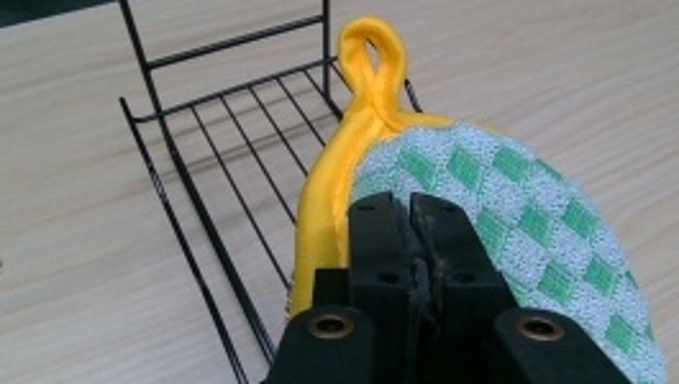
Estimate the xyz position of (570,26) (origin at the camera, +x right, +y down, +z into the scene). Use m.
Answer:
(0.175, -0.125, 0.422)

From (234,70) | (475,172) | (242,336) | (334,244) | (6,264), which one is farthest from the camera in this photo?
(234,70)

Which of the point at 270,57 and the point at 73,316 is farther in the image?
the point at 270,57

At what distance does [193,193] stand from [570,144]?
0.756 feet

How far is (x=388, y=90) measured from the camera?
0.543 ft

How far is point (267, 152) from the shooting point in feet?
1.11

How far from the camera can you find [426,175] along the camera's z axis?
0.14m

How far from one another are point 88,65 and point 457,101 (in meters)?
0.25

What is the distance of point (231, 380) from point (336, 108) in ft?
0.59

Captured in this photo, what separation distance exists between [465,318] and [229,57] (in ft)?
1.14

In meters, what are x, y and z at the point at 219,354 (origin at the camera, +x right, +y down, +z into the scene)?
(-0.057, 0.077, 0.260)

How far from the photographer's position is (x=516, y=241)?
14.1 cm

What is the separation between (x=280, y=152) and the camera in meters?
0.34

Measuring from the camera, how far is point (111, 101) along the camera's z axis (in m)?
0.37

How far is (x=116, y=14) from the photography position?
42.6cm

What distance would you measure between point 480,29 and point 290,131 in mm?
174

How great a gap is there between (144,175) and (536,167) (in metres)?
0.24

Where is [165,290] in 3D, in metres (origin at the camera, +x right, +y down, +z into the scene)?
(-0.088, 0.050, 0.281)

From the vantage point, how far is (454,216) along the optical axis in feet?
0.35

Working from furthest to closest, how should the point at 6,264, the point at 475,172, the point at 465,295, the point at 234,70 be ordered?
the point at 234,70, the point at 6,264, the point at 475,172, the point at 465,295

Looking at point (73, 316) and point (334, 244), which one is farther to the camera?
point (73, 316)

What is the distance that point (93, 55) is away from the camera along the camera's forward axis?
396mm
